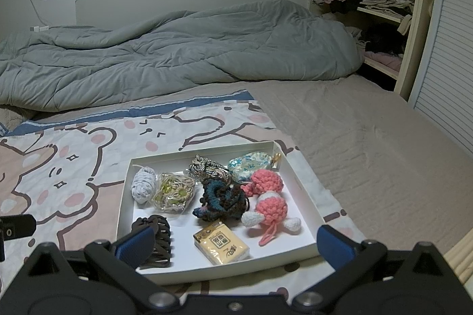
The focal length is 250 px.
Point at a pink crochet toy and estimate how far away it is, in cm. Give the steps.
Position in the image: (270, 208)
Edges: (242, 216), (283, 197)
Size in pixels = √((283 - 242)² + (216 - 197)²) = 45 px
Actual size ≈ 7.2 cm
Distance = focal length × actual size / size in pixels = 250 × 7.2 / 45 = 40.0 cm
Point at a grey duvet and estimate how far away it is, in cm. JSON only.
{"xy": [60, 68], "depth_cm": 76.1}
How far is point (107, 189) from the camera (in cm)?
48.2
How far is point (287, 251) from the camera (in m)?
0.329
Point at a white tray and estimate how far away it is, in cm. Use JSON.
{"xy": [280, 253], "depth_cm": 32.7}
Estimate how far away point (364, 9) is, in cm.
96.8
